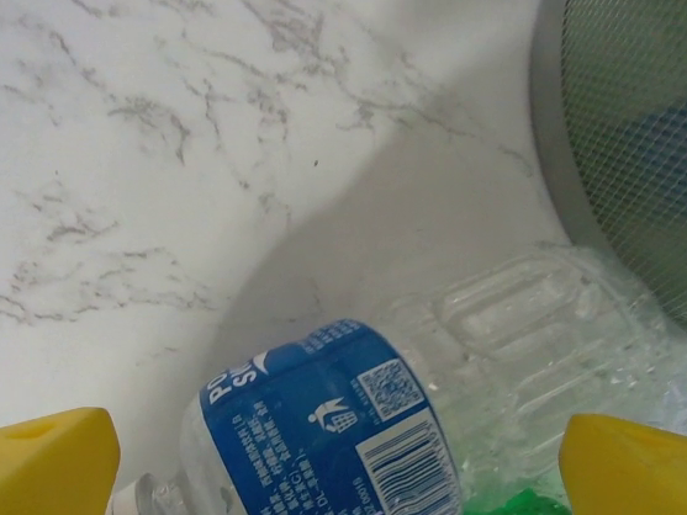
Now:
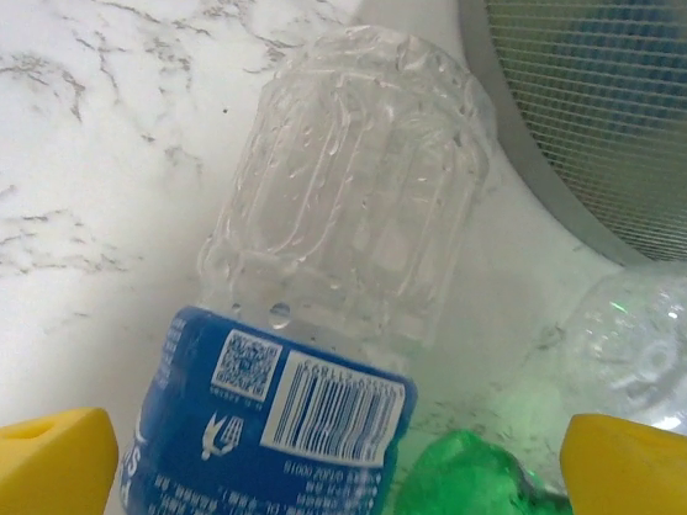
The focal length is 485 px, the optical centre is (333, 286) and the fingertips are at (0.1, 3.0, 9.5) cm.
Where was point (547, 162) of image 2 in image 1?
[596, 222]
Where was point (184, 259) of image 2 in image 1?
[268, 302]
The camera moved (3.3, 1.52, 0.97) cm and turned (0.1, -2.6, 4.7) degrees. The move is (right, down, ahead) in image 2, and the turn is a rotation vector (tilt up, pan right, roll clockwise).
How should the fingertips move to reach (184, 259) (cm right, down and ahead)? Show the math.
Same point in image 1: (268, 302)
Lens distortion: small
With the camera's turn undone = (268, 302) rotated by (-0.1, 2.6, -4.7) degrees = (292, 307)
Disparity in x = 292 - 184 = 108 px
Pixels from centre = 292 - 333 = -41 px
Depth = (focal length * move right - pixels from centre * move ahead) / disparity = (485 * 3.3 - (-41) * 0.97) / 108 = (1600.5 - (-39.77)) / 108 = 1640.27 / 108 = 15.2 cm
Right of the camera = (x - centre x) * depth / focal length = (184 - 333) * 15.2 / 485 = -4.7 cm
Down from the camera = (y - centre y) * depth / focal length = (259 - 286) * 15.2 / 485 = -0.8 cm
Offset = (right, down, depth) - fingertips = (-4.7, -0.8, 15.2) - (0.1, 3.0, 9.5) = (-4.8, -3.8, 5.7) cm
If I closed now, would that point be between the fingertips? no
